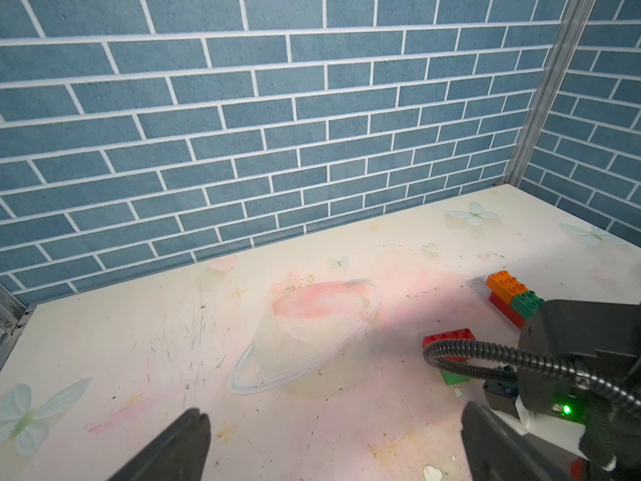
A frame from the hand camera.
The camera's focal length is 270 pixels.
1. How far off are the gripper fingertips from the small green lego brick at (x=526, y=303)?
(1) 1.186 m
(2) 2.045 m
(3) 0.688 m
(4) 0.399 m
4
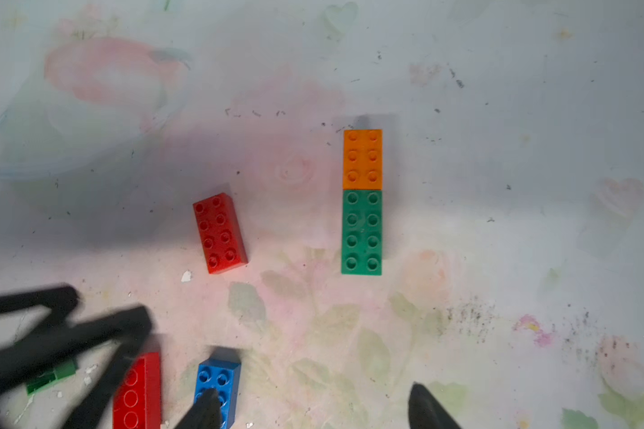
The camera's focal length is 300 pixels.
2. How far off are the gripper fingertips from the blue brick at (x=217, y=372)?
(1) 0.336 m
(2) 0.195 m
2
